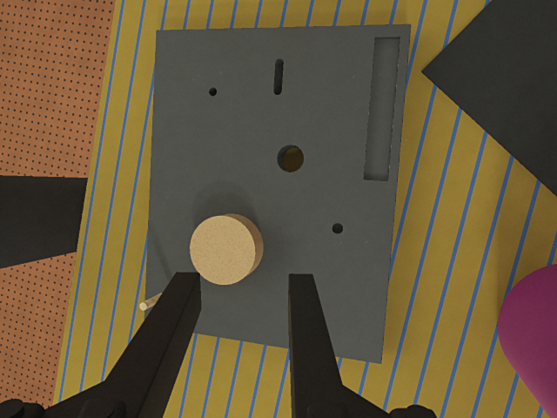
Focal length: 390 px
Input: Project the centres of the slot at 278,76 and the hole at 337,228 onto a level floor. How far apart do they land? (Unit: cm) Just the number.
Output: 11
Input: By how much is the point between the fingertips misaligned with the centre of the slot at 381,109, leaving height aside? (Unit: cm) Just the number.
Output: 9
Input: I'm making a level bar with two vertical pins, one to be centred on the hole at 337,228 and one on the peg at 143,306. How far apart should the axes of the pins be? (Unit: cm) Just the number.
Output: 12
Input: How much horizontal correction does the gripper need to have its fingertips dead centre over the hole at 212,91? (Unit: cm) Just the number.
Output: 12
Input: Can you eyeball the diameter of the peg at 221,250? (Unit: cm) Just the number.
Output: 4
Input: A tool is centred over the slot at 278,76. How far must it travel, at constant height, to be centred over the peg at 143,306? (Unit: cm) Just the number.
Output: 16
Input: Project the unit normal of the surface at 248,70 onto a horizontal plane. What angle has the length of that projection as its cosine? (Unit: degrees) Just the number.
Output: 90
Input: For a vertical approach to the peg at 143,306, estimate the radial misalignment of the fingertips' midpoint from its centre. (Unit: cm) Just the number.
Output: 11
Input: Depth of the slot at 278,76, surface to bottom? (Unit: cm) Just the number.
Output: 1
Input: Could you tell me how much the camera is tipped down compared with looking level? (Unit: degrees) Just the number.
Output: 76
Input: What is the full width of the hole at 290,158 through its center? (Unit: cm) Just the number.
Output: 2
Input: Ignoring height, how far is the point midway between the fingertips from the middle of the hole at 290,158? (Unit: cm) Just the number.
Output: 5
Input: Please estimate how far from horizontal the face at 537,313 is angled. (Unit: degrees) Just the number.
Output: 89
